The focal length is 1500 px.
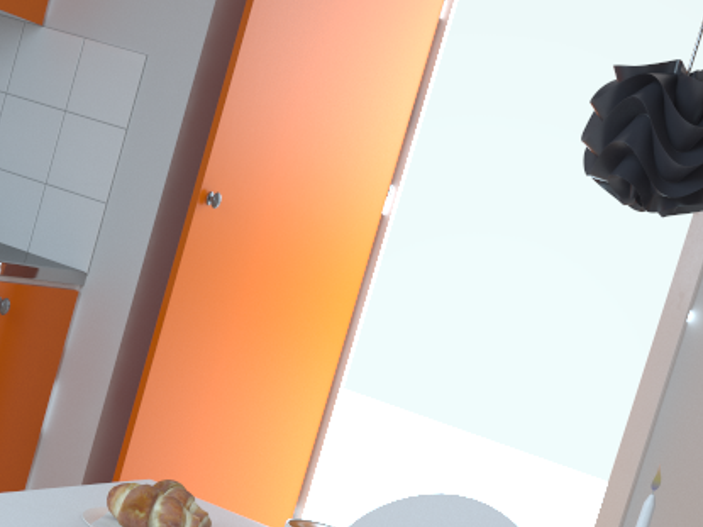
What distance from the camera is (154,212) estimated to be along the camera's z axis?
367 cm

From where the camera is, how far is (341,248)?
423 cm

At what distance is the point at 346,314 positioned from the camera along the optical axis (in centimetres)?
435

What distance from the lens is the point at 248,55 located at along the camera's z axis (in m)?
3.62

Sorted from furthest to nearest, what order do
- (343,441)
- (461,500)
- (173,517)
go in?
1. (343,441)
2. (461,500)
3. (173,517)

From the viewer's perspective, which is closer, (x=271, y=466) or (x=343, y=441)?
(x=271, y=466)

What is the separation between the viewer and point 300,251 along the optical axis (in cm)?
405

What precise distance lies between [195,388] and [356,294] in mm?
730

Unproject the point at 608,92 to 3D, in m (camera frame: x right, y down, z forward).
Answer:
(0.26, -0.17, 1.55)

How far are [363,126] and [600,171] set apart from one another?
8.57 feet

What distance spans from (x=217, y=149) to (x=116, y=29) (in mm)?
419

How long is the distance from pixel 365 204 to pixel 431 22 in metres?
0.55

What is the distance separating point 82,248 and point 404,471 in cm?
1052

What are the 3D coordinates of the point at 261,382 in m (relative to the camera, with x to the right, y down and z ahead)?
(-0.24, 0.32, 4.06)

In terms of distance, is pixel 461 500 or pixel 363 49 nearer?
pixel 461 500

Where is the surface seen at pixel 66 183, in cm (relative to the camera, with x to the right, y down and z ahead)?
(-70, -19, 378)

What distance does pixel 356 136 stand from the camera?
4134mm

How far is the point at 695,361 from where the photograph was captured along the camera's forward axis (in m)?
4.01

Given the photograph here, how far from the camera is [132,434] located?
3.63m

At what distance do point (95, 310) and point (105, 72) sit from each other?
585 millimetres

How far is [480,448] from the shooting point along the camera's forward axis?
17087 millimetres

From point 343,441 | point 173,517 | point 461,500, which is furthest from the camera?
point 343,441
